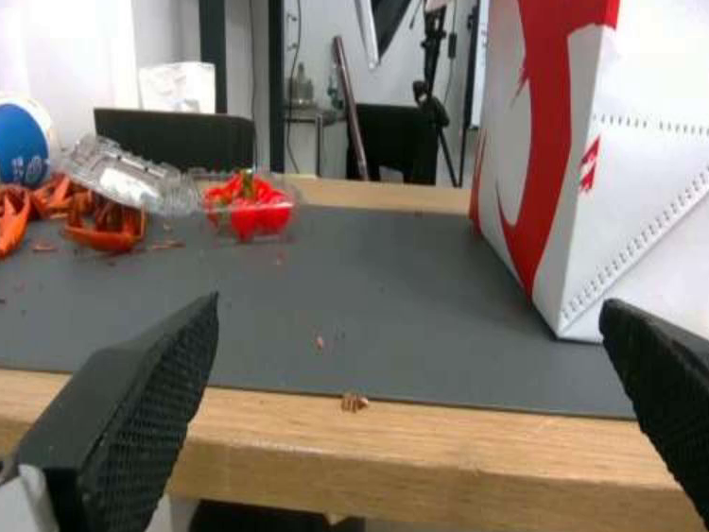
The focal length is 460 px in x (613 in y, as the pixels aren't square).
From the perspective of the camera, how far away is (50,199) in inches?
18.62

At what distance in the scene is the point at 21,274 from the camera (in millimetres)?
332

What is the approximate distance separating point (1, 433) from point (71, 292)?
0.13 m

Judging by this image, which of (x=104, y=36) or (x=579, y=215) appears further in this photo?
(x=104, y=36)

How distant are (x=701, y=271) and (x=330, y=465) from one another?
0.22 meters

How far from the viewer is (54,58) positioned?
81.7 cm

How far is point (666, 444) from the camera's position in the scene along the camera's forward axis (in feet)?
0.31

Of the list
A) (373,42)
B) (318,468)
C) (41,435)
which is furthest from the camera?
(373,42)

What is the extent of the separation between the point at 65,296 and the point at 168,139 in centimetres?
47.7

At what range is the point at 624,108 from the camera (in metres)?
0.23

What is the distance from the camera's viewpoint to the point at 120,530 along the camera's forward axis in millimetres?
76

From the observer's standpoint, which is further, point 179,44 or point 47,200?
point 179,44

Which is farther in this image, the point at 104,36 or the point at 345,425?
the point at 104,36

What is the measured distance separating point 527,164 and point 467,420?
0.17 metres

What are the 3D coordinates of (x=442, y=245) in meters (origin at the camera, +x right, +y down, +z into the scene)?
(0.086, -0.014, 0.439)

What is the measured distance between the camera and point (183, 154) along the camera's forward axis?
2.433ft

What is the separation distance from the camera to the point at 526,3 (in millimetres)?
315

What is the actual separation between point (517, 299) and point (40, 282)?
329 mm

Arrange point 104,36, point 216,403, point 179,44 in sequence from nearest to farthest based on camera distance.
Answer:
point 216,403 → point 104,36 → point 179,44

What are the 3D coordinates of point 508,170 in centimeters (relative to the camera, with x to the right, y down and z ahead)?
(11.8, -5.4, 34.9)

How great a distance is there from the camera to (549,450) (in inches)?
6.93

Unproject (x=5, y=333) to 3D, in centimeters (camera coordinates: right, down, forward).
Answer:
(-19.1, 2.8, 25.5)

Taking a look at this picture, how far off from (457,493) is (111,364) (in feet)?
0.41
